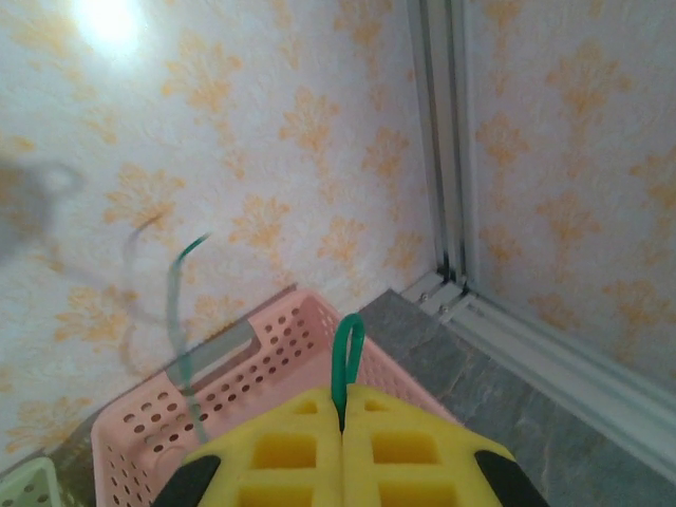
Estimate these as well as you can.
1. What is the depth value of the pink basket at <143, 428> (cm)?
34.6 cm
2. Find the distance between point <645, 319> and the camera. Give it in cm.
35.9 cm
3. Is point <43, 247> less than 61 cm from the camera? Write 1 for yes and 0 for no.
1
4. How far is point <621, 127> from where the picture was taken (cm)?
29.6 cm
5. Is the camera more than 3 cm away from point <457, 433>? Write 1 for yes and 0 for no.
1
